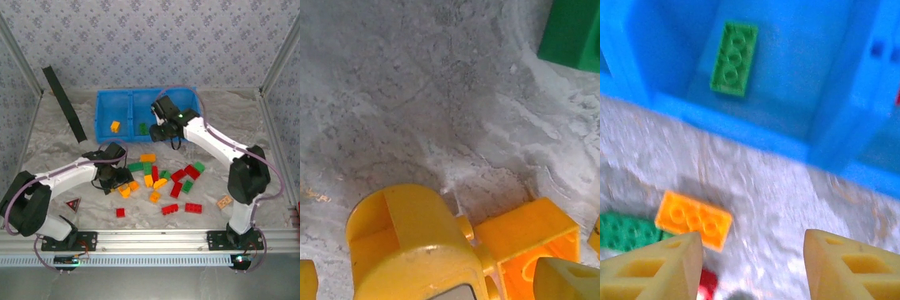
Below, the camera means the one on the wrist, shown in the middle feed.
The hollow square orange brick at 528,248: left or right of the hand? Right.
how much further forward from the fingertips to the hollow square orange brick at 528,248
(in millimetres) About 13 mm.
